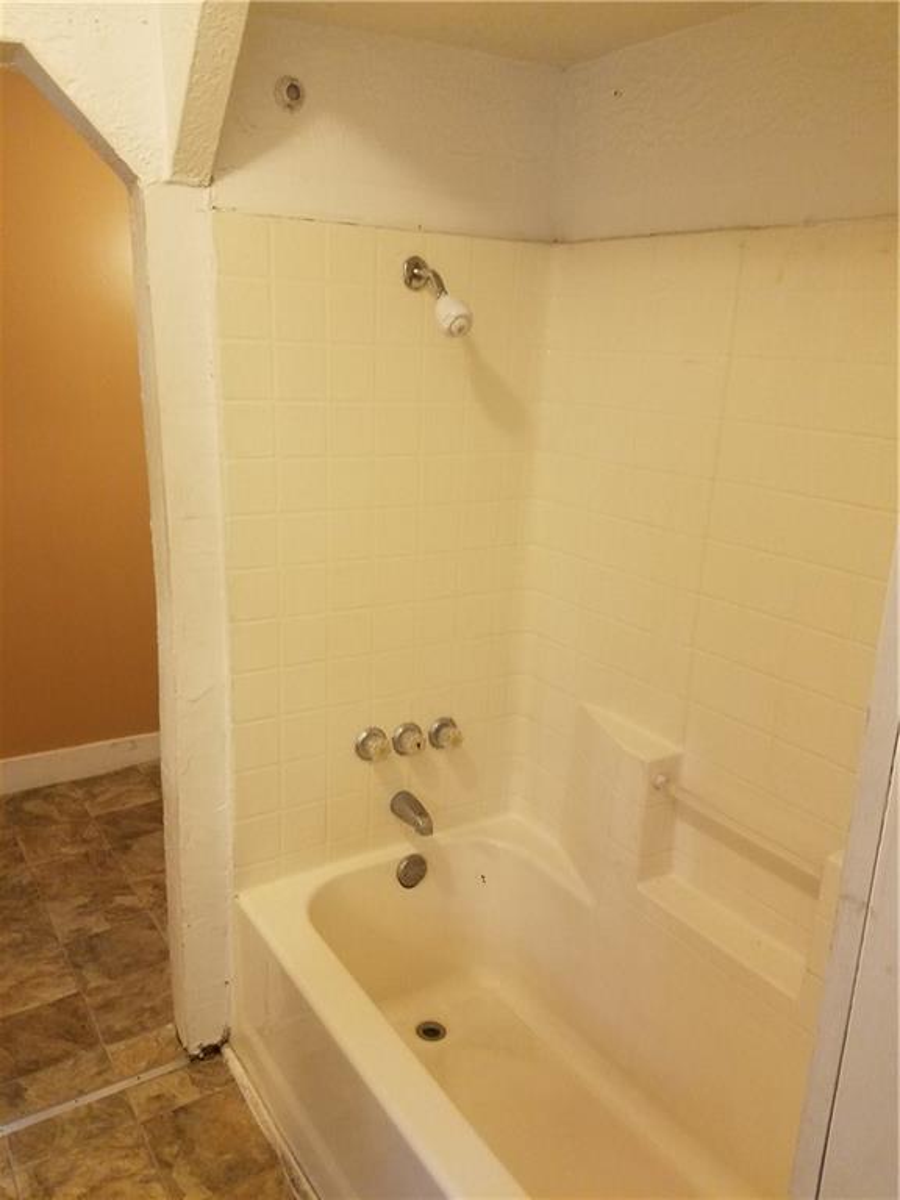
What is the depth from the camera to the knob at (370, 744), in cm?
211.6
